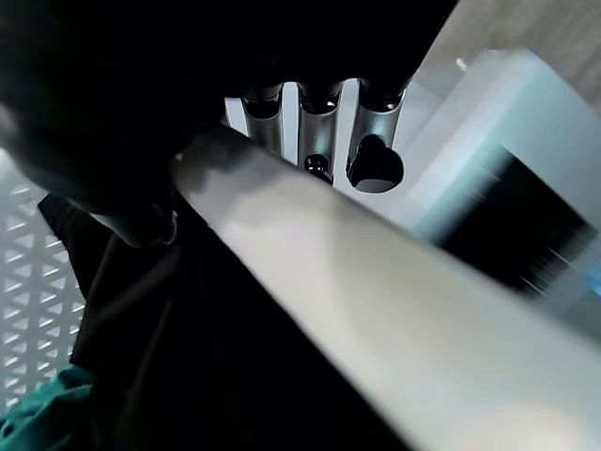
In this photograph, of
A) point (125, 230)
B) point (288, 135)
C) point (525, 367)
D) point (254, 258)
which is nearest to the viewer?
point (525, 367)

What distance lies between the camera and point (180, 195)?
7.4 cm

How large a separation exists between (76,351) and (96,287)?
33mm

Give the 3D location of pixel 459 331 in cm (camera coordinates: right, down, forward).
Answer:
(2.3, 1.2, 4.0)

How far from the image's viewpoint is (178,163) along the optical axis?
68 millimetres

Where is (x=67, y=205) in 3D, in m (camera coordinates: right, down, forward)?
(-0.112, -0.017, 0.152)

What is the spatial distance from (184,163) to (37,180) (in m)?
0.036

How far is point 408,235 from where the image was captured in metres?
0.051

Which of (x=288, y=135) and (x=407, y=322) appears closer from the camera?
(x=407, y=322)

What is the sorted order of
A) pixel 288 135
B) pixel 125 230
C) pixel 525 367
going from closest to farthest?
pixel 525 367, pixel 125 230, pixel 288 135

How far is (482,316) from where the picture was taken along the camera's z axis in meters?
0.040

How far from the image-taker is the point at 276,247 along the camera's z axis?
0.177 feet

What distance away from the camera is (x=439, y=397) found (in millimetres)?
46

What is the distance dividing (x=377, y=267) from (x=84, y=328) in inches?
4.91

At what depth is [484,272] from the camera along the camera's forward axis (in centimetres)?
20.8

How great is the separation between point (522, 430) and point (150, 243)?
3.57 inches

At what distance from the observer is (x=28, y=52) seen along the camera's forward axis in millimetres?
47

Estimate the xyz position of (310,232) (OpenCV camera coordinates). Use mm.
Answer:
(4, -1, 51)

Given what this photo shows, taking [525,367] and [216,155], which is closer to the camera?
[525,367]

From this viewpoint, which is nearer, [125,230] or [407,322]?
[407,322]

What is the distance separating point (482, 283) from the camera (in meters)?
0.047

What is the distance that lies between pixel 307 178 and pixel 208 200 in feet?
0.076
